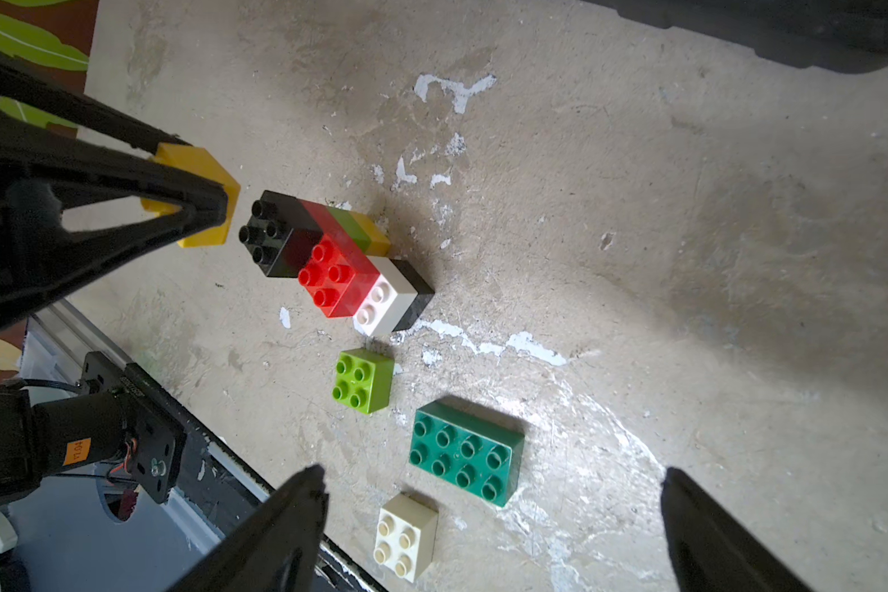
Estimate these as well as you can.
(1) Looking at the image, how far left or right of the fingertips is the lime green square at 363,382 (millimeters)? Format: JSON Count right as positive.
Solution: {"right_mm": -80}
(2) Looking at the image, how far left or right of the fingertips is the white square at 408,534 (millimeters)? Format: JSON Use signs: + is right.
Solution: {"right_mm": -47}
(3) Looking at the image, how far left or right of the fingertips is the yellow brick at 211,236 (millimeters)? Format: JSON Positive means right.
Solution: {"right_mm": -130}
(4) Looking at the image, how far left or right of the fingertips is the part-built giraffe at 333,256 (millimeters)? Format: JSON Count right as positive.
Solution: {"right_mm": -85}
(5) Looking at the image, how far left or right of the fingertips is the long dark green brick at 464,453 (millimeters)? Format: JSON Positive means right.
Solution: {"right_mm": -12}
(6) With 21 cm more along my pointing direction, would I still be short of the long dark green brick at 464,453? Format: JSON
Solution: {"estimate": false}
